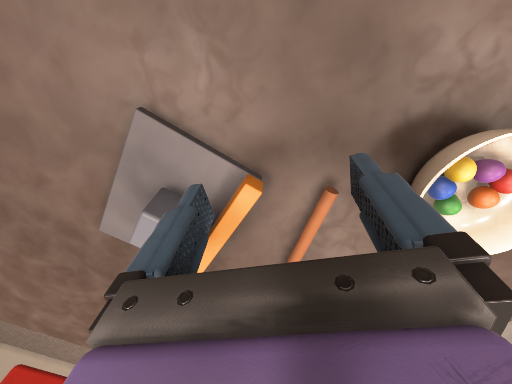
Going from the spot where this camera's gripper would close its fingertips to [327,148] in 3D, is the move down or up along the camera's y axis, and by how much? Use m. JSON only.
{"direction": "up", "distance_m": 0.042}

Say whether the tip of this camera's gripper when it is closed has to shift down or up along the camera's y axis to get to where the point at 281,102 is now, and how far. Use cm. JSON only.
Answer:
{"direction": "up", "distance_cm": 8.0}

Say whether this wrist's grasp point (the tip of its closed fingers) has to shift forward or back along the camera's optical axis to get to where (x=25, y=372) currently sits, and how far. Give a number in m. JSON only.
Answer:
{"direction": "back", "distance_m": 0.036}

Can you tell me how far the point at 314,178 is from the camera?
9.87 inches

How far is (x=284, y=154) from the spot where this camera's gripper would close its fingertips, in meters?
0.095

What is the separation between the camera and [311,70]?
197mm

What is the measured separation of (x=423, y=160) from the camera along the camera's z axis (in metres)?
0.232

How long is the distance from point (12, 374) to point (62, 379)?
0.072 ft

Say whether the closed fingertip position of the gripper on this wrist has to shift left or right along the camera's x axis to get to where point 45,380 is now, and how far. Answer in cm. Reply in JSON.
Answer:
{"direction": "left", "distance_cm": 12.2}

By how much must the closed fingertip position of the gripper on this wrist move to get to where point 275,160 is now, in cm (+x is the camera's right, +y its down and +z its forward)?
(0.8, -3.1, 9.0)

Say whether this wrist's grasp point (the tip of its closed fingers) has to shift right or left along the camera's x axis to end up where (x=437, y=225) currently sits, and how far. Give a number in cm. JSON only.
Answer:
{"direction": "right", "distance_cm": 4.8}

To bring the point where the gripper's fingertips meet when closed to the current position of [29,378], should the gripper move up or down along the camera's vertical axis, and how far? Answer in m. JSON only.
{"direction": "down", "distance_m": 0.097}

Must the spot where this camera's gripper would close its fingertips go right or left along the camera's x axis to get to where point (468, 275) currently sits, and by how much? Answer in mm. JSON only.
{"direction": "right", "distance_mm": 44}

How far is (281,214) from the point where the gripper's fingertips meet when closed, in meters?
0.131

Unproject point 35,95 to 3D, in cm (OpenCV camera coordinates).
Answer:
(-21.6, -9.5, 22.4)

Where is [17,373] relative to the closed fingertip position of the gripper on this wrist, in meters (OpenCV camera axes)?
(-0.133, 0.094, -0.038)

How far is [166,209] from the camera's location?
230 millimetres

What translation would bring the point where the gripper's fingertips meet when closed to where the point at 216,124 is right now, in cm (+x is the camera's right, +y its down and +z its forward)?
(-5.2, -6.4, 7.4)
